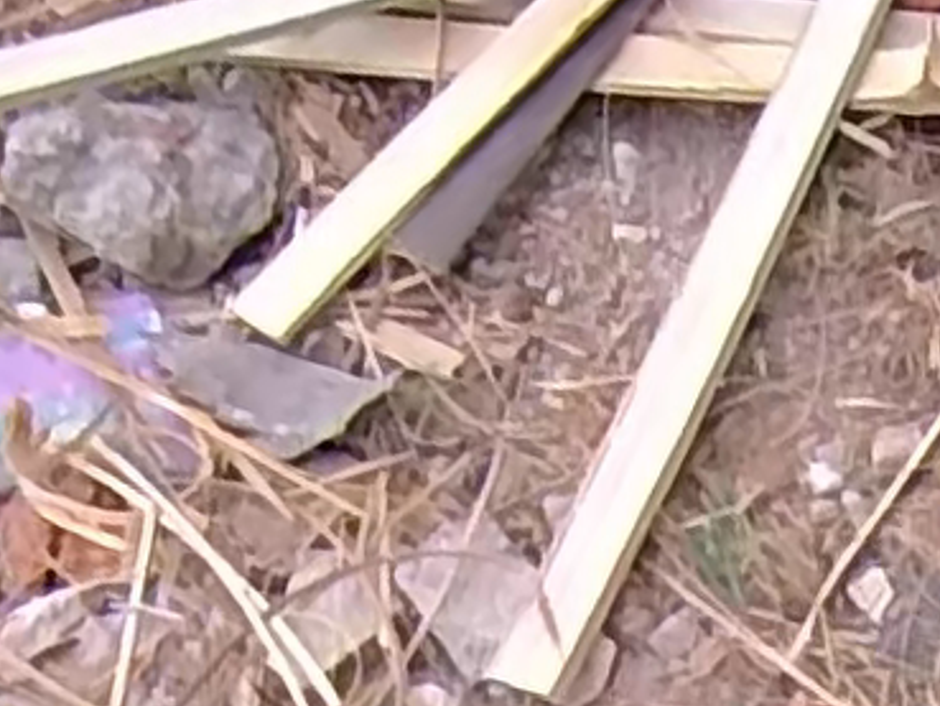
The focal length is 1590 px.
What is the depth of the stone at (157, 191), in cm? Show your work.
Endpoints: (1, 185), (280, 185)
Actual size ≈ 9.7 cm
Apparent size = 280 - 1 = 279 px
Distance = focal length * actual size / apparent size = 1590 * 9.7 / 279 = 55.3 cm
